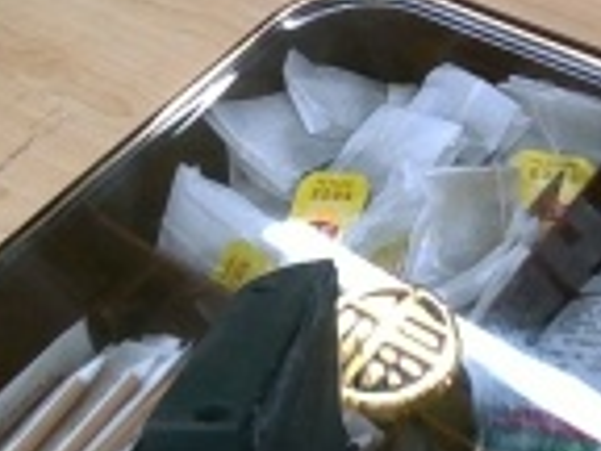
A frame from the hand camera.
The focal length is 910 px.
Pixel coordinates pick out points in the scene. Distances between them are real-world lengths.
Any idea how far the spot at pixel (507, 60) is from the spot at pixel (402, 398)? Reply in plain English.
Straight-line distance, the spot at pixel (507, 60) to the spot at pixel (402, 398): 14.5 centimetres.

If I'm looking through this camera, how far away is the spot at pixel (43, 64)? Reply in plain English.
The spot at pixel (43, 64) has a depth from the camera of 43.6 centimetres.

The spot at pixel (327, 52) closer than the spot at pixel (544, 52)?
No

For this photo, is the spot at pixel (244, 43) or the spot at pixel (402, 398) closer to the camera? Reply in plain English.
Of the two, the spot at pixel (244, 43) and the spot at pixel (402, 398), the one nearest the camera is the spot at pixel (402, 398).

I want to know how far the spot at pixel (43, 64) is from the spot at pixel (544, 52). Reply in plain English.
Going straight from the spot at pixel (43, 64) to the spot at pixel (544, 52) covers 24.3 centimetres.

